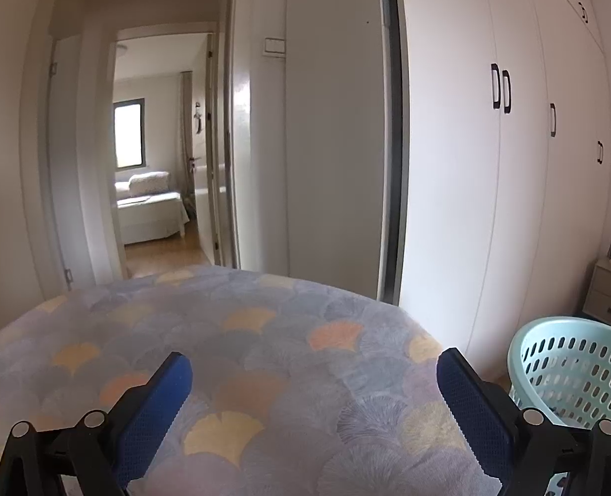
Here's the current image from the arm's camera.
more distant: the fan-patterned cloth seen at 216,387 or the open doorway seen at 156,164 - the open doorway
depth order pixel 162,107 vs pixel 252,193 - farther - pixel 162,107
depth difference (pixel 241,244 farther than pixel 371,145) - 18.2in
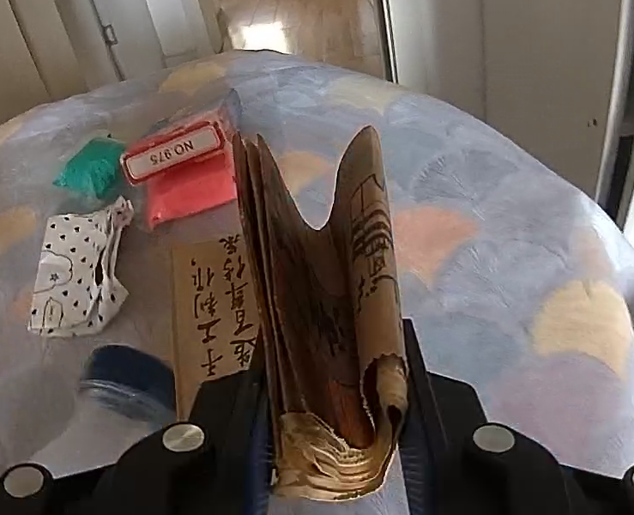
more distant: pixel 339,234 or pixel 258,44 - pixel 258,44
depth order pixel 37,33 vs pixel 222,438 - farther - pixel 37,33
